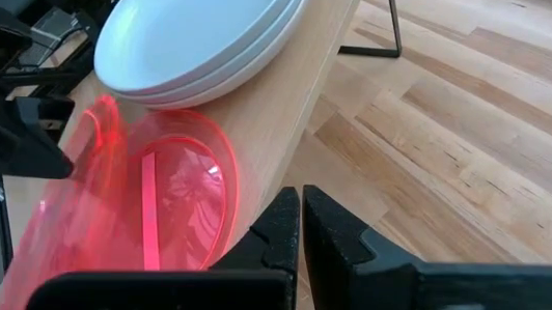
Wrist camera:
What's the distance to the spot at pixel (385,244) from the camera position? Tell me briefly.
It's 6.8 cm away.
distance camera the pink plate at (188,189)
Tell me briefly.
It's about 23.3 cm away.
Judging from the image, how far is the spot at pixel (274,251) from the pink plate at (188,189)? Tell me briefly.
It comes to 18.0 cm.
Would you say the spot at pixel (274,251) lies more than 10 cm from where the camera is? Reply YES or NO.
NO
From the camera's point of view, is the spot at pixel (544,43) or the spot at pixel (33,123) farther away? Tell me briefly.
That's the spot at pixel (544,43).
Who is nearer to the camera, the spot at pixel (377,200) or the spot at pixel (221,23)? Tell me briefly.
I'd say the spot at pixel (221,23).
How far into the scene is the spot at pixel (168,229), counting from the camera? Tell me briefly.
Roughly 22.7 cm.
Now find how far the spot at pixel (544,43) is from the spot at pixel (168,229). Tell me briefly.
Best guess: 38.2 cm.
